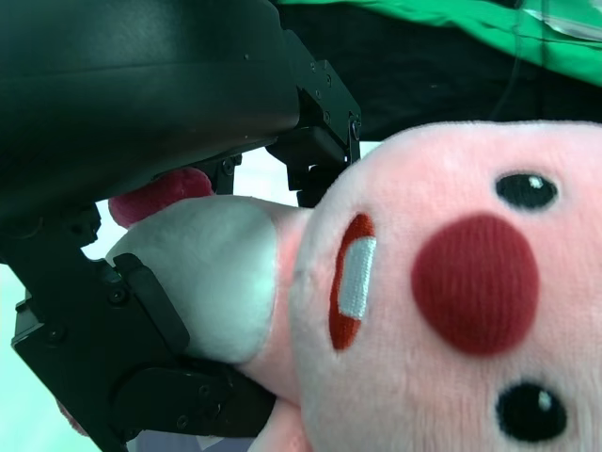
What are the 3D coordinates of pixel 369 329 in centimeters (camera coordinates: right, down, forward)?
(1.2, 1.9, 6.9)

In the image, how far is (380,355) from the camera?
0.066m

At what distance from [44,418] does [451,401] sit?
209 millimetres

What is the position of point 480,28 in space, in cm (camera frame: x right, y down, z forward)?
(28.8, -32.7, 61.2)

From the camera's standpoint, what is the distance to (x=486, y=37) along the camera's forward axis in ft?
2.009

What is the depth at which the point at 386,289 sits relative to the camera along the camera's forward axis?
2.70 inches

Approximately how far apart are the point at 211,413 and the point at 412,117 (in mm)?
698

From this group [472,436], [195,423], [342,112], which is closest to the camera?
[472,436]

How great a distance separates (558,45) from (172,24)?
2.447 feet

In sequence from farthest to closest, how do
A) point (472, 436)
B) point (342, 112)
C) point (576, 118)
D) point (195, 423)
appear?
point (576, 118), point (342, 112), point (195, 423), point (472, 436)

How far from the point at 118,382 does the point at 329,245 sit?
5.4cm

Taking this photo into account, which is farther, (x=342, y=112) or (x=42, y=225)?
(x=342, y=112)

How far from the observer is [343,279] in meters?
0.074

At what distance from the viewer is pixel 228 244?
0.293 ft

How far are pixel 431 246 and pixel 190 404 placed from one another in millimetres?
64

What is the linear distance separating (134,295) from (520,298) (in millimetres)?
73

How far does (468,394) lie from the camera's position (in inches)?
2.37

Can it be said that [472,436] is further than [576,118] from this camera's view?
No

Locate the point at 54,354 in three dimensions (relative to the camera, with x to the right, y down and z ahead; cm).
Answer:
(-5.1, 2.6, 7.4)

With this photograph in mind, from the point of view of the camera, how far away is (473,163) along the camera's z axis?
0.230 ft

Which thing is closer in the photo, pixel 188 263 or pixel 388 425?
pixel 388 425

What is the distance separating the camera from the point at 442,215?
67 mm

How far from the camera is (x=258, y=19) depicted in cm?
7.8
